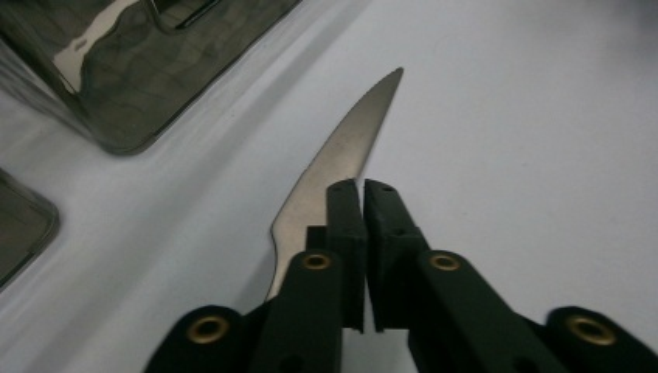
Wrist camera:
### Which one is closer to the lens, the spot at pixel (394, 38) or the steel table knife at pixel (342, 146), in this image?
the steel table knife at pixel (342, 146)

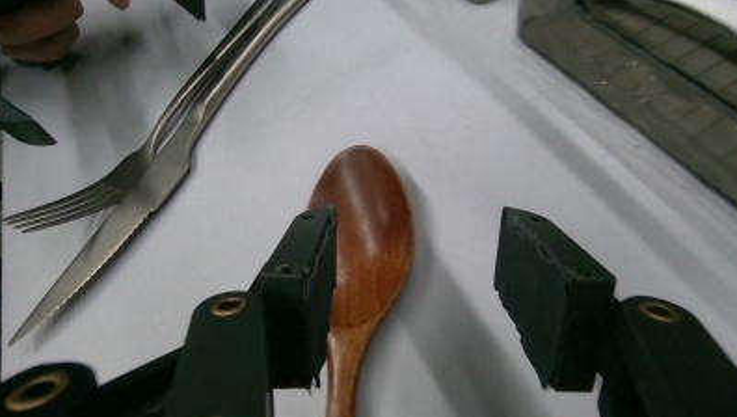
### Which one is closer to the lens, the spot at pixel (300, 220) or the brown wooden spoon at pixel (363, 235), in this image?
the spot at pixel (300, 220)

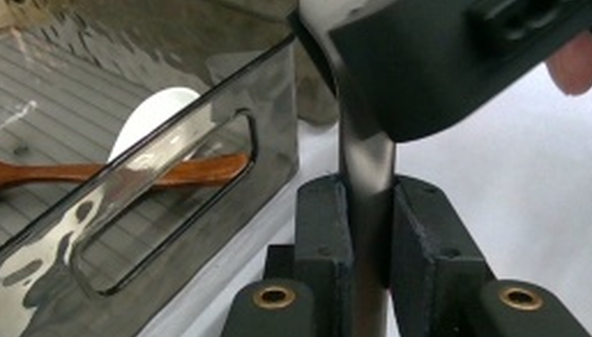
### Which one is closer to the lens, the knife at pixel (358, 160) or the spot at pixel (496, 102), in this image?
the knife at pixel (358, 160)

